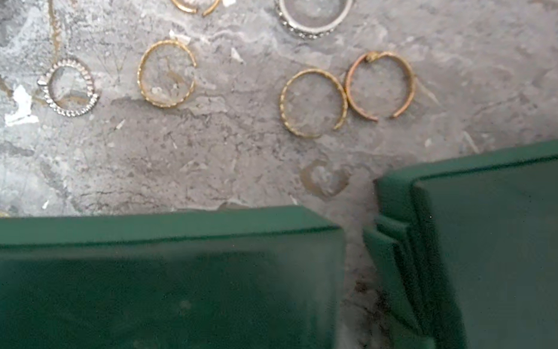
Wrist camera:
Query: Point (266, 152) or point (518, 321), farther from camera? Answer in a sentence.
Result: Seen from the camera, of point (266, 152) and point (518, 321) the further one is point (266, 152).
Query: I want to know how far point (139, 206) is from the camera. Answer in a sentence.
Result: From the viewpoint of this photo, point (139, 206) is 13.2 cm away.
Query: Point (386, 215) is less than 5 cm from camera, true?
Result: no
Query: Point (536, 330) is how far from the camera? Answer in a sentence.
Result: The depth of point (536, 330) is 11.3 cm.
